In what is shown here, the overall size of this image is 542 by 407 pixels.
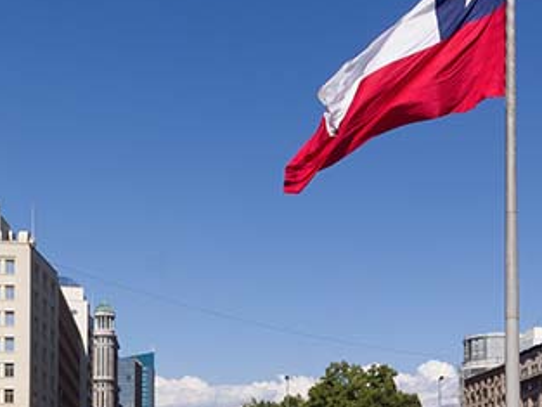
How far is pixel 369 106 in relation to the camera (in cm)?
3316

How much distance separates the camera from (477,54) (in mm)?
33897

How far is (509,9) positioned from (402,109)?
374cm

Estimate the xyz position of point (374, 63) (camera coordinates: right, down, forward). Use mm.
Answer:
(2417, -3262, 33548)

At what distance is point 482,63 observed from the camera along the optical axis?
33827 millimetres

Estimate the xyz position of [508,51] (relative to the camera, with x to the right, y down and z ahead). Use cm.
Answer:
(564, -362, 3418)

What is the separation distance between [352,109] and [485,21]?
3.94 m

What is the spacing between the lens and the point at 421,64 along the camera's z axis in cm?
3347

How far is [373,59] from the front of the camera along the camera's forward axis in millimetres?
33613

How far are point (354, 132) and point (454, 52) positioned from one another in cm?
312

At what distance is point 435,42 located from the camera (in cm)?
3369

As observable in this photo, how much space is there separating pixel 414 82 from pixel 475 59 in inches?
65.8

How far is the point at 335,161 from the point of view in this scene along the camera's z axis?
32892 millimetres

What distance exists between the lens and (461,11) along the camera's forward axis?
3396 centimetres

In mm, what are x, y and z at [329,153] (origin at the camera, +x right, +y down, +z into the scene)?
(1344, -1146, 32900)

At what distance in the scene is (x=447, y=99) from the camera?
3353 centimetres
